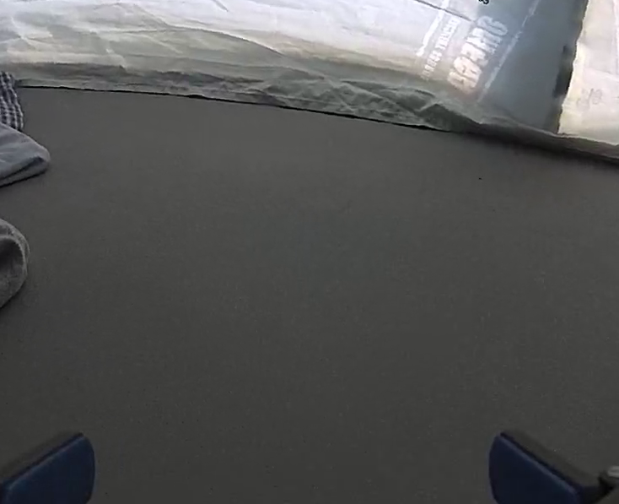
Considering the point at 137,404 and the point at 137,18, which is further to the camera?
the point at 137,18

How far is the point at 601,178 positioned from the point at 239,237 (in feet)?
1.156

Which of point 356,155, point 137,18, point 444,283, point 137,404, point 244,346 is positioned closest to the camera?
point 137,404

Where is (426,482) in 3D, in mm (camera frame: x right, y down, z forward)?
(62, 120, 311)

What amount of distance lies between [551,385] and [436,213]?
0.185 meters

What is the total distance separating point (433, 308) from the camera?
413 mm

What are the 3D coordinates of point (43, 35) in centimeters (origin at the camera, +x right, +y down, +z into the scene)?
(-30.8, -25.5, 65.7)

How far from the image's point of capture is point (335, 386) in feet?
1.187

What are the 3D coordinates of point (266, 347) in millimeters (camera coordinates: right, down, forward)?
(-27, 58, 382)

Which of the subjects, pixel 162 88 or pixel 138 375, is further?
pixel 162 88

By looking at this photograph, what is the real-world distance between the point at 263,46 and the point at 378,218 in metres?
0.264

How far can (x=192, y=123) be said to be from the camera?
59.9 cm

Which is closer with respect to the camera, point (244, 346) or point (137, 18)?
point (244, 346)

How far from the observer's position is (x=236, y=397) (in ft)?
1.153

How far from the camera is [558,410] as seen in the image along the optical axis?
1.129 feet

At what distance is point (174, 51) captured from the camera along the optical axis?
65.7cm

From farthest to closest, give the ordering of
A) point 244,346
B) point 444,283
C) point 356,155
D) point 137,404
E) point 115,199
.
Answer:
point 356,155 → point 115,199 → point 444,283 → point 244,346 → point 137,404

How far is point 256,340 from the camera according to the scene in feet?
1.269

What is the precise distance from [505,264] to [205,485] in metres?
0.271

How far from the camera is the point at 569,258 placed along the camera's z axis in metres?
0.459

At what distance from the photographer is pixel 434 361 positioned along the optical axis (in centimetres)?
37.7

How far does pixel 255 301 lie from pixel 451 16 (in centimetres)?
34.4

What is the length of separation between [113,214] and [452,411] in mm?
299
